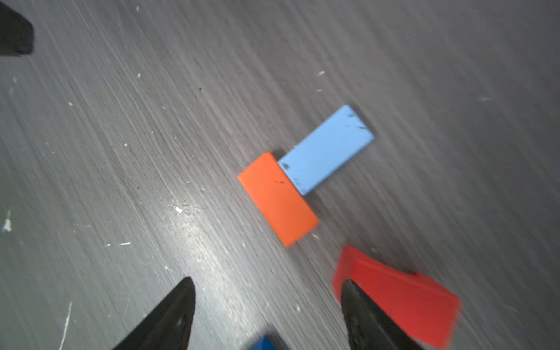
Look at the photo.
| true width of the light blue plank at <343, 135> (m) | 0.029 |
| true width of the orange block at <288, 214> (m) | 0.029 |
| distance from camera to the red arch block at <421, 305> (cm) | 10.9 |
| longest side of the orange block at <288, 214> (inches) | 2.3 |
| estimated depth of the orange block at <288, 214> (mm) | 136 |
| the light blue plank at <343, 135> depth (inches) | 5.2 |
